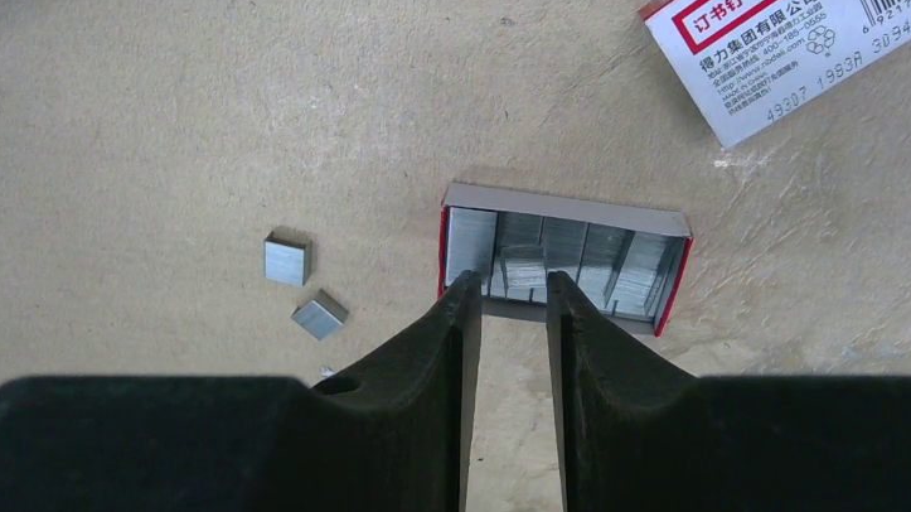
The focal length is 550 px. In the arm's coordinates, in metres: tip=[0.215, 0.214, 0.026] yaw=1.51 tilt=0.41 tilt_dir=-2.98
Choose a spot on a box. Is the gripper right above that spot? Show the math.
Box: at (518, 235)
Where the gripper would land: (516, 266)
Error right in the image ≈ 0.000 m
Error up in the image ≈ 0.010 m
Image right, in the arm's axes = (cos(yaw), sin(yaw)) = (cos(1.51), sin(1.51)) = (0.061, 0.998)
Image up, in the arm's axes = (-sin(yaw), cos(yaw)) = (-0.998, 0.061)
Move = error right · image right + error up · image up = 0.000 · (0.061, 0.998) + 0.010 · (-0.998, 0.061) = (-0.010, 0.001) m
Goal = tip + move = (0.215, 0.214) + (-0.010, 0.001) = (0.205, 0.215) m
Length of the move = √((-0.010)² + 0.001²) = 0.010 m
Lined up (within 0.02 m)? 0.010 < 0.02, so yes
